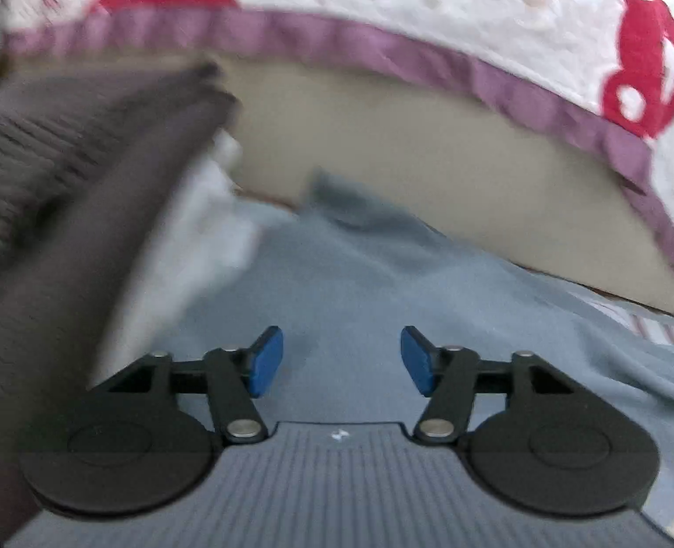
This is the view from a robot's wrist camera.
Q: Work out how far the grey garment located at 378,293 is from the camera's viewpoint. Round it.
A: ~11 in
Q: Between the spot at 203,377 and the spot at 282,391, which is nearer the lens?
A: the spot at 203,377
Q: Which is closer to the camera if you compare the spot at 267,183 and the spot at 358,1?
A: the spot at 358,1
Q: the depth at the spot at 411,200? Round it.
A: ~13 in
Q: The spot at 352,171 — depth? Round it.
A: ~12 in
